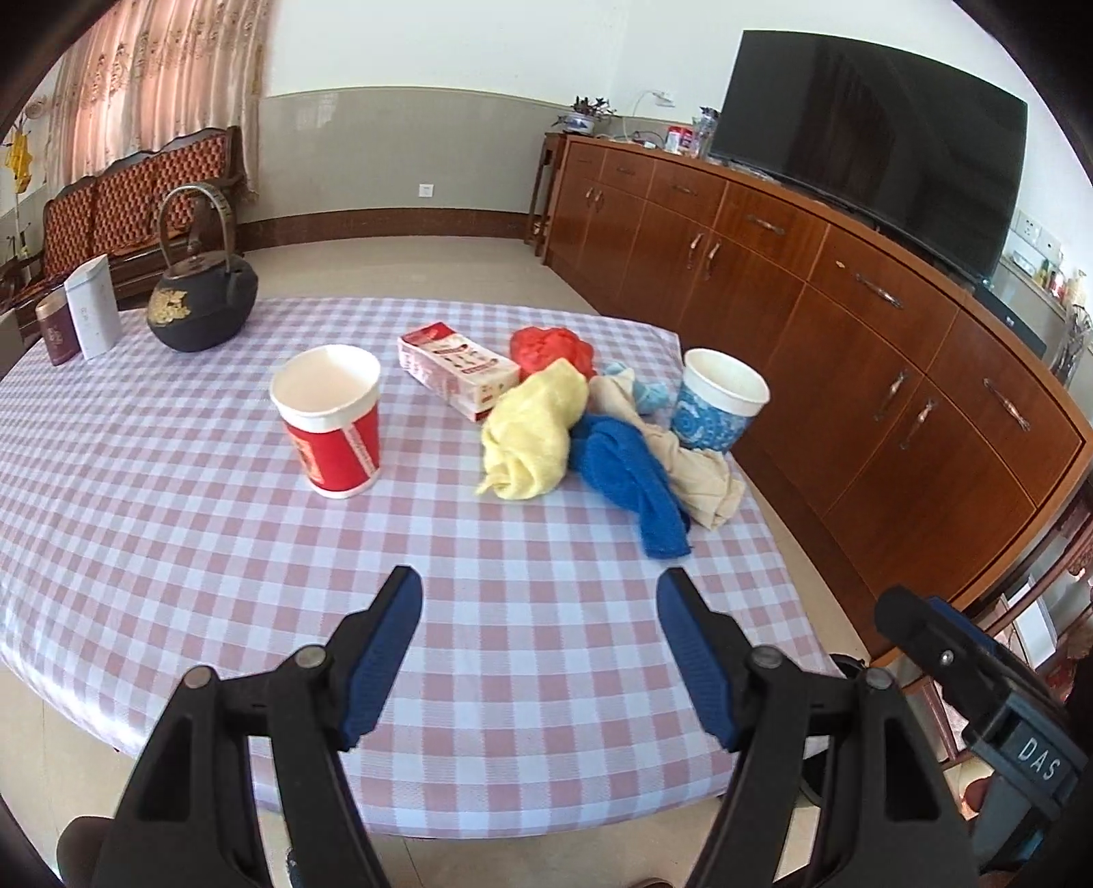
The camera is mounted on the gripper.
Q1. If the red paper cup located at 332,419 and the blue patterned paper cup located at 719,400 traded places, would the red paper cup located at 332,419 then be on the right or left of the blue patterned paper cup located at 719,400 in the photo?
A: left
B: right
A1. B

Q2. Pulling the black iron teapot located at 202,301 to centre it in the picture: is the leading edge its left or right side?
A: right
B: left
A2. A

